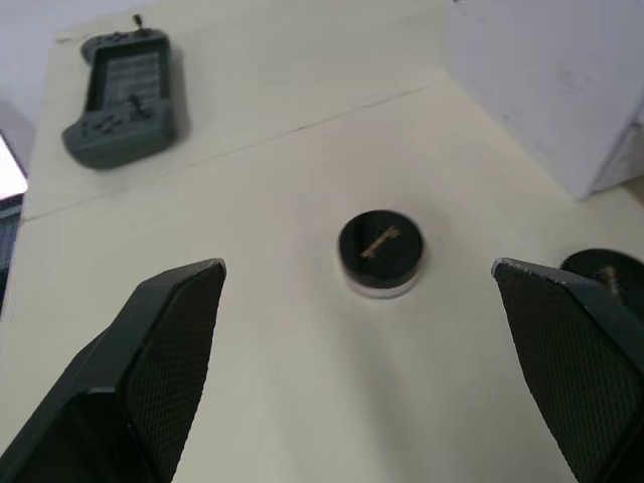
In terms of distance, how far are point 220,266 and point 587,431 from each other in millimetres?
82

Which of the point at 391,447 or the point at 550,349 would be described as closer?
the point at 550,349

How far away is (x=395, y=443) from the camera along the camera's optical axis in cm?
19.2

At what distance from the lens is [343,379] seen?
218mm

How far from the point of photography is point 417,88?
0.38 meters

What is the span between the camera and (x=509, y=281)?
9.4 cm

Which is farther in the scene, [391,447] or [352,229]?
[352,229]

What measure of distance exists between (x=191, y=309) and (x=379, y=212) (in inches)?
7.60

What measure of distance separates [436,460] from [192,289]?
15.4cm

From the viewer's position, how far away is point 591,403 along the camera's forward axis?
0.07m

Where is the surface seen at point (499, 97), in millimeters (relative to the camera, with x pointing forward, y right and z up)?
(315, 143, 115)

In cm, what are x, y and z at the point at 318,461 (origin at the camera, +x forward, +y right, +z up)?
(19.4, -0.2, -11.0)

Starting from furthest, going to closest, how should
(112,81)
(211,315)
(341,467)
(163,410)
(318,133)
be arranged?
(112,81) > (318,133) > (341,467) > (211,315) > (163,410)

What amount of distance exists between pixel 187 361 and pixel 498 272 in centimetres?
7.7

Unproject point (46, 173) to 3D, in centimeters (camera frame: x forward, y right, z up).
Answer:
(37.5, -26.7, 6.4)

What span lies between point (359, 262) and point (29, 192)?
1.062ft

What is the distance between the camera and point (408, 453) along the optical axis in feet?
0.61

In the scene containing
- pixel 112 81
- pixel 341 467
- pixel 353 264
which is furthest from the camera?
pixel 112 81

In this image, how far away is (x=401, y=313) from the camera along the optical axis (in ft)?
0.78

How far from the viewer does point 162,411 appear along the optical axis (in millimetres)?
64

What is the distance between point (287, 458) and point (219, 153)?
0.858 ft

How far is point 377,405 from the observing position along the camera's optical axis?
8.14 inches

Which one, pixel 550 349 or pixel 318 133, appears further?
pixel 318 133
